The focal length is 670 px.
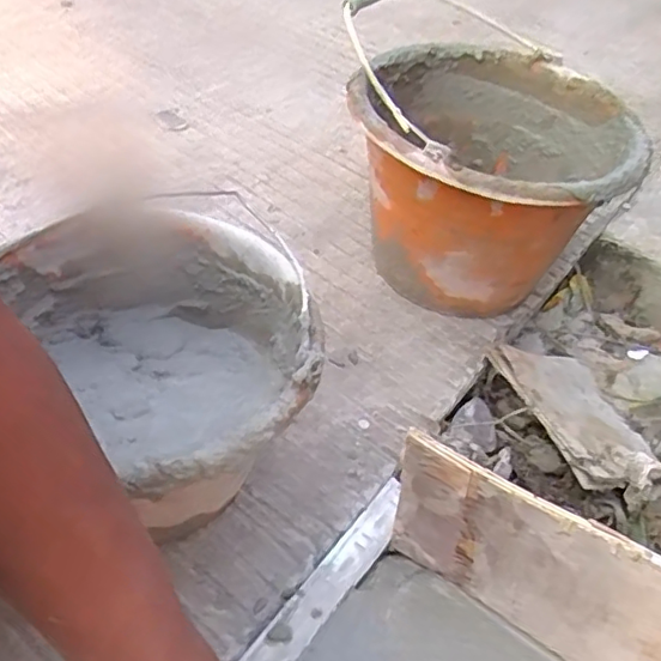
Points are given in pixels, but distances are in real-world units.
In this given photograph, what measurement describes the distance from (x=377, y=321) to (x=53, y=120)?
53.1cm

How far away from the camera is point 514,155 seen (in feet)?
2.520

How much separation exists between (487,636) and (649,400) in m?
0.391

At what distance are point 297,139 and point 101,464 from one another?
67.0cm

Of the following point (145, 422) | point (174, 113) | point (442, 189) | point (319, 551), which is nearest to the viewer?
point (145, 422)

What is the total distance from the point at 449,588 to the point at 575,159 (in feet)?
1.558

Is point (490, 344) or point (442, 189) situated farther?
point (490, 344)

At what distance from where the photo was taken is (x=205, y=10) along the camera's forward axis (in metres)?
1.150

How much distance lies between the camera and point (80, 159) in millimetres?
844

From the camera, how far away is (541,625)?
0.450 m

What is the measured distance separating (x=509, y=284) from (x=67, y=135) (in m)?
0.593

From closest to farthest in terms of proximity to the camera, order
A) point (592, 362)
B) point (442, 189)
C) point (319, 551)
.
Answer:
point (319, 551)
point (442, 189)
point (592, 362)

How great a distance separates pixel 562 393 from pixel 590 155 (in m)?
0.252

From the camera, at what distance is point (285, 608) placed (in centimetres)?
47.3

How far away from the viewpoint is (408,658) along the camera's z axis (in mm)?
454

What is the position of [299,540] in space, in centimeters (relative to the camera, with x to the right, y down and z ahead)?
(-2.3, 15.9, 51.6)

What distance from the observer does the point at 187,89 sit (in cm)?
95.2

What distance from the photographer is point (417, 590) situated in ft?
1.607

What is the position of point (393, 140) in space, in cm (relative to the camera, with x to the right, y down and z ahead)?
(5.4, -16.1, 56.9)

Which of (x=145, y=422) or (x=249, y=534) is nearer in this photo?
(x=145, y=422)

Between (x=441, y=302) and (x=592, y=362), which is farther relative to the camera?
(x=592, y=362)

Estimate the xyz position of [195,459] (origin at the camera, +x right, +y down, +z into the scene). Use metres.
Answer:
(-0.073, 0.070, 0.369)

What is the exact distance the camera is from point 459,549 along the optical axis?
460 mm
